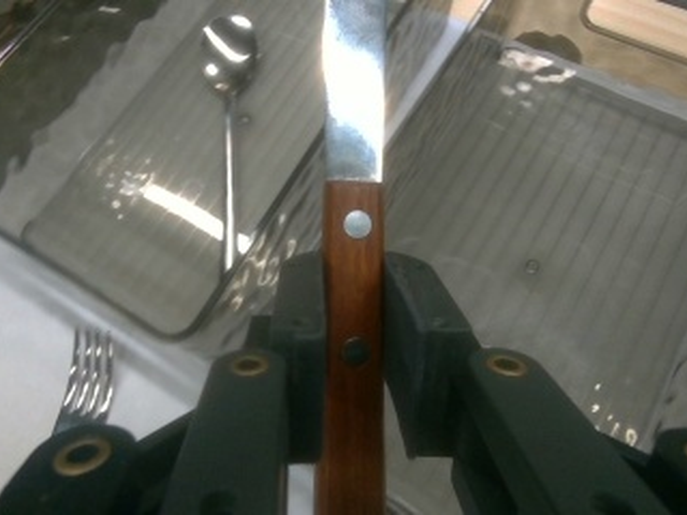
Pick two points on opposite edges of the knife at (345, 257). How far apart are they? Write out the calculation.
Actual size ≈ 1.0 cm
Opposite edges: (326, 257), (382, 257)
Size in the image = 382 - 326 = 56 px
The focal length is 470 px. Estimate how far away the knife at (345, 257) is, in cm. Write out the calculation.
Distance = focal length * actual size / size in the image = 470 * 1.0 / 56 = 8.4 cm
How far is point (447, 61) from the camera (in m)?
0.19
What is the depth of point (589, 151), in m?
0.26
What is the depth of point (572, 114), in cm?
26.6
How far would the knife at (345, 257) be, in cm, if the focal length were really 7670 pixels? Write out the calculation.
Distance = focal length * actual size / size in the image = 7670 * 1.0 / 56 = 137.0 cm
